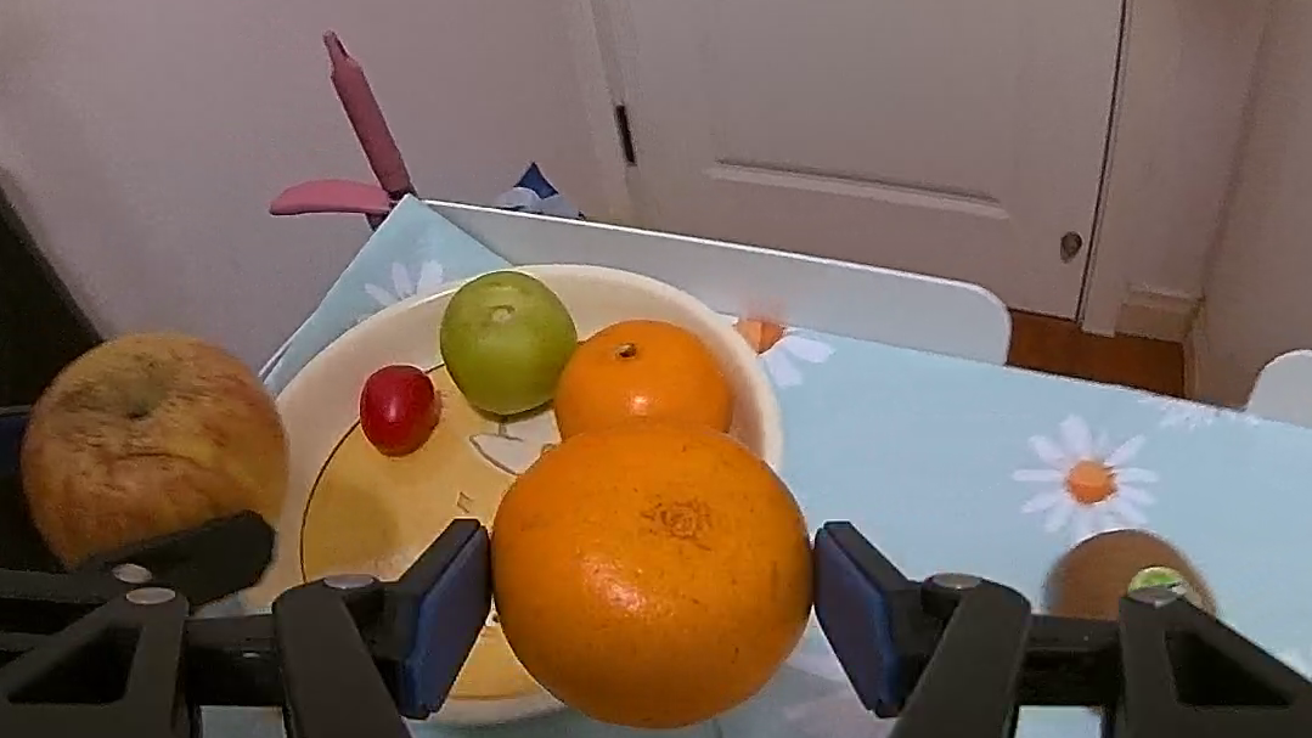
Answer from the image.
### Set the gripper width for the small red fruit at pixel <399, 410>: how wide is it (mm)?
Around 32 millimetres.

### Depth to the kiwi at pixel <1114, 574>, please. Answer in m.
Around 0.236 metres.

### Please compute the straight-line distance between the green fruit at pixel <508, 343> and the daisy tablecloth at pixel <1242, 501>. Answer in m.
Around 0.281 metres.

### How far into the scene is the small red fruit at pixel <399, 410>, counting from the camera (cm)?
Around 34.6 centimetres.

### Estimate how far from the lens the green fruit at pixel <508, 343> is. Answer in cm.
Around 33.4 centimetres.

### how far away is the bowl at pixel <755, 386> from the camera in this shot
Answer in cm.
Around 31.3 centimetres.

